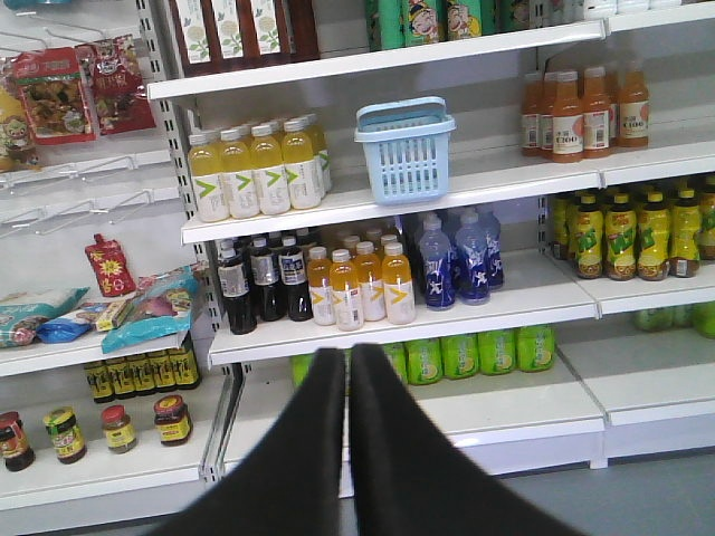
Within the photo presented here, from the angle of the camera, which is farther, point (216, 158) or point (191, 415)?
point (191, 415)

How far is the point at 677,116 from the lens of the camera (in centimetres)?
145.6

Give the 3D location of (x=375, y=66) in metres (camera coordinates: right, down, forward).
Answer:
(0.063, -0.349, 1.066)

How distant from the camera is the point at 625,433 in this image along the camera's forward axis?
1292 millimetres

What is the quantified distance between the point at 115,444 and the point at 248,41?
0.990 metres

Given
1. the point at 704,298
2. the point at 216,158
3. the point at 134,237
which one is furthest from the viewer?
the point at 134,237

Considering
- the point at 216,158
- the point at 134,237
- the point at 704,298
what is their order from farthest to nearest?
1. the point at 134,237
2. the point at 704,298
3. the point at 216,158

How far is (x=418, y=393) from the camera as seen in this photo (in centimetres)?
132.9

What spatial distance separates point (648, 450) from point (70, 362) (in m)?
1.354

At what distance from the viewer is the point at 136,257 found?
1.458m

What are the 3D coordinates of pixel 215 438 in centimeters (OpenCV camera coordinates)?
(-29.8, 44.5, 129.1)

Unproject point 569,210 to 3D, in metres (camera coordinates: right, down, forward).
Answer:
(0.524, -0.085, 1.286)

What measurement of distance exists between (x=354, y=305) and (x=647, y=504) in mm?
770

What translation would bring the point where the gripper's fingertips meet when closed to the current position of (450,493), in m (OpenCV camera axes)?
(0.012, -0.001, -0.055)

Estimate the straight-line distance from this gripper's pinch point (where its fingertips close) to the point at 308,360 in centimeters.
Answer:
118.4

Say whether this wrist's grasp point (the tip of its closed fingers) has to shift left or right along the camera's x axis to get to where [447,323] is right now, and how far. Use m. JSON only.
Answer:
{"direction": "right", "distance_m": 0.217}

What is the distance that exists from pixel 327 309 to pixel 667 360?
90.5cm

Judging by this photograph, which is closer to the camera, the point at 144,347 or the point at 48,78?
the point at 144,347

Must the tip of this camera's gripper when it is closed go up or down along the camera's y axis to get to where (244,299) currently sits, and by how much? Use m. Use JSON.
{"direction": "down", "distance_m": 0.085}

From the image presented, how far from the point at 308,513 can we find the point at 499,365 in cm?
136.7

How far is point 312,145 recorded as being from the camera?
1.100m

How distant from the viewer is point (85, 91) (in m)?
1.355

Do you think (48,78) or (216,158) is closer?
(216,158)

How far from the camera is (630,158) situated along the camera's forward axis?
1.216 metres

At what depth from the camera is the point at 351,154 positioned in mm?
1396

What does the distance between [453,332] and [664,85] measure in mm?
890

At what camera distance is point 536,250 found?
1463 millimetres
